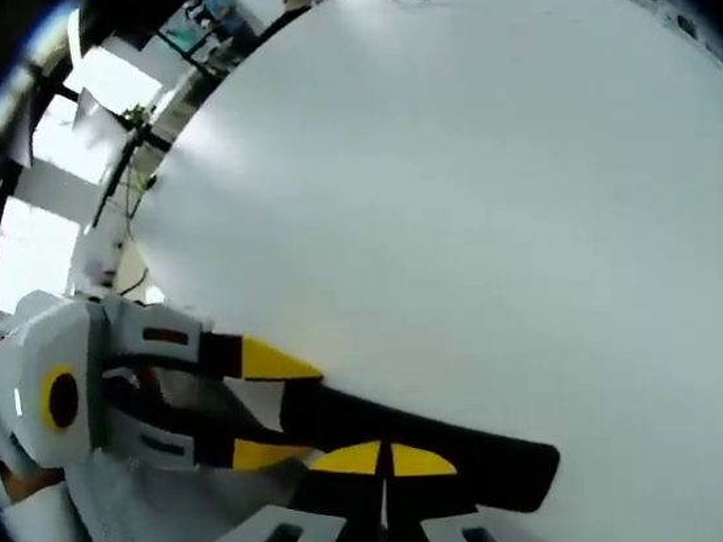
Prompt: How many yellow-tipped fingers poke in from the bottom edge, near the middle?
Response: Two yellow-tipped fingers poke in from the bottom edge.

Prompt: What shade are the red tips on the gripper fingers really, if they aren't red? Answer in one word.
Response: Yellow

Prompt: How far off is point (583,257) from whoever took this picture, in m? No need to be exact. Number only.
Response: 0.11

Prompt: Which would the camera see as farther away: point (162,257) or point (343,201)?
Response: point (162,257)

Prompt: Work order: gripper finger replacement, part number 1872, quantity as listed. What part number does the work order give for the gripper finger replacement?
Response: The work order gives part number 1872.

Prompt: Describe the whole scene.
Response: A large, mostly bare white surface fills most of the view, with bright windows and some clutter beyond its left edge. At the lower left, another gripper-like device is next to a long black object, and the tips of the camera's own gripper show at the bottom.

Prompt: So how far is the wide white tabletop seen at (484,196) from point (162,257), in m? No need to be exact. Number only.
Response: 0.38

